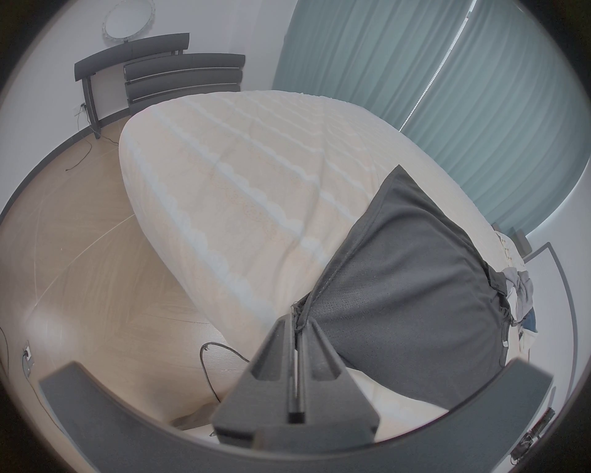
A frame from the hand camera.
1. Could you estimate how far the point at x=237, y=281 is from the camera in inches? Roughly is fine.
5 inches
2. How far from the point at x=370, y=117 is the point at x=423, y=344 in inches? Roughly is fine.
44 inches
3. In terms of depth, which comes first from the camera: the point at x=423, y=344 or the point at x=370, y=117?
The point at x=423, y=344
4. Nearer to camera: the point at x=415, y=125, or the point at x=164, y=128?
The point at x=164, y=128
